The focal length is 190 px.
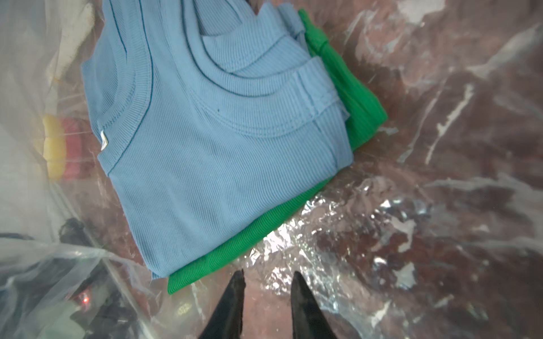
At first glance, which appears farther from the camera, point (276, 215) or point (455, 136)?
point (276, 215)

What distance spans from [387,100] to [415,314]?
0.103 meters

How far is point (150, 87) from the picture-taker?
157 millimetres

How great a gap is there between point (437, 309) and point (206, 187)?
0.471ft

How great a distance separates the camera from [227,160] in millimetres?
125

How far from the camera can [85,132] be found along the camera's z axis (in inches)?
12.15

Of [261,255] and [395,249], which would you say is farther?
[261,255]

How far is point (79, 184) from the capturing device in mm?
342

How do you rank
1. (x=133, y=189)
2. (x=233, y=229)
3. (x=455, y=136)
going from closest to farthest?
(x=455, y=136) < (x=233, y=229) < (x=133, y=189)

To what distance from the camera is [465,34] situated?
0.271ft

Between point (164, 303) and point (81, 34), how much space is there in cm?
38.0

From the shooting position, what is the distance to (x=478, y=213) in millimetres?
84

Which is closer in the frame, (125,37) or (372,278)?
(372,278)

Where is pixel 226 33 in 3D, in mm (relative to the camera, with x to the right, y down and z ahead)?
(-24, -78, 117)

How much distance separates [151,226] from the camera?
0.156m

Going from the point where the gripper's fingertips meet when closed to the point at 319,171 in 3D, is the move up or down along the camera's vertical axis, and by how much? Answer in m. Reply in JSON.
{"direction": "up", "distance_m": 0.050}

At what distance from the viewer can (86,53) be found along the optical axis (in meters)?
0.292

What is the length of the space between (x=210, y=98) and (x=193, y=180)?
2.24 inches

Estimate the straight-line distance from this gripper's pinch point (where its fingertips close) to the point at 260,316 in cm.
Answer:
7.6

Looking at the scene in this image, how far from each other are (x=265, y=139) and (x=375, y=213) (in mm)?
71

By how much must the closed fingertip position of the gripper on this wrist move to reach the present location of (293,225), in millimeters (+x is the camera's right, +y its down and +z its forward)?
(19, -15, 34)

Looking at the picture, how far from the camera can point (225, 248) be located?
13.9 centimetres

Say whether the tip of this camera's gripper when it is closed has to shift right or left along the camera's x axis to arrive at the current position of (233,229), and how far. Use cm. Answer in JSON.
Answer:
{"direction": "left", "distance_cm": 2.2}

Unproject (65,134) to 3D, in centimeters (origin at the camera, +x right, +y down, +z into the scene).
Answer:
(-31.6, -5.3, 30.1)

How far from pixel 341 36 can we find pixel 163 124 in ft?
0.449

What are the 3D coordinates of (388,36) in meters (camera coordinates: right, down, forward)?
(0.063, -0.064, 0.097)

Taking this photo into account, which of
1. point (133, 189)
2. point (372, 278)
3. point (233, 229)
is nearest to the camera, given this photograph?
point (372, 278)
